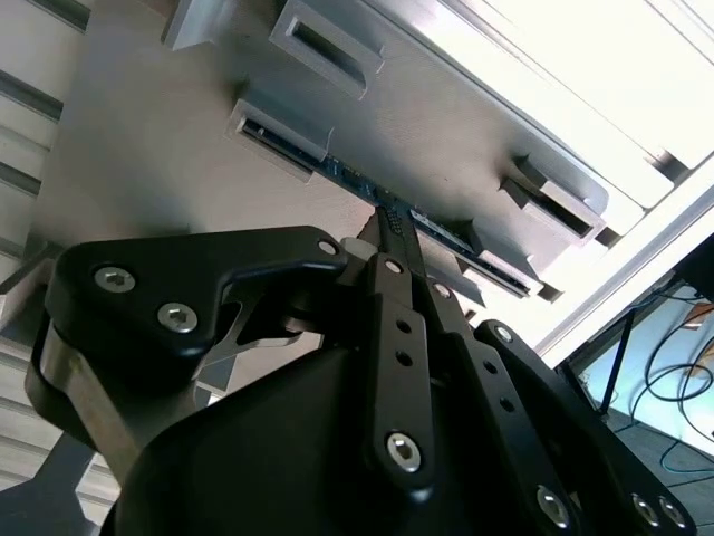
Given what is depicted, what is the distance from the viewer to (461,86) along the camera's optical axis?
6.72 inches

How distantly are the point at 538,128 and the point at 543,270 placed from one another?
7.0 cm

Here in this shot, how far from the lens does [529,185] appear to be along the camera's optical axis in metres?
0.183

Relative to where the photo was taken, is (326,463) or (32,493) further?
(32,493)

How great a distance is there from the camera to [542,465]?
0.075m

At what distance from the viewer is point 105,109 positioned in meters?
0.173

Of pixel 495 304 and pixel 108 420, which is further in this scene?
pixel 495 304

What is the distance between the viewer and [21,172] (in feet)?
0.633

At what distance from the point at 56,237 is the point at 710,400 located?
172.4cm

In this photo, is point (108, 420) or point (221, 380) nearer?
point (108, 420)

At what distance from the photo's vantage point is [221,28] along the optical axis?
0.157 metres

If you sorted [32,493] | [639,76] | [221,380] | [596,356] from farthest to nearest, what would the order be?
[596,356] > [221,380] > [639,76] > [32,493]

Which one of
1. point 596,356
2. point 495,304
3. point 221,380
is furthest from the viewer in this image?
point 596,356

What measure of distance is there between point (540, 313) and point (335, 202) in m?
0.129

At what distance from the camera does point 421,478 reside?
0.063 m

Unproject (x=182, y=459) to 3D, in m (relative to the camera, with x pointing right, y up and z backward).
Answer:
(-0.023, -0.026, -0.057)

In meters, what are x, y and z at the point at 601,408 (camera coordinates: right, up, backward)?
(0.589, -0.344, -1.048)

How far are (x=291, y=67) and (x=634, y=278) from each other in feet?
0.643

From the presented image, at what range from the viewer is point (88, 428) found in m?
0.077

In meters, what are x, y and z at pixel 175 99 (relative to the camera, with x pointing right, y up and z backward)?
(-0.070, 0.064, -0.171)

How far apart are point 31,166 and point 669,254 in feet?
0.991

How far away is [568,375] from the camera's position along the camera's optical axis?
3.845 feet

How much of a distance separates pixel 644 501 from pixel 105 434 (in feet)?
0.315
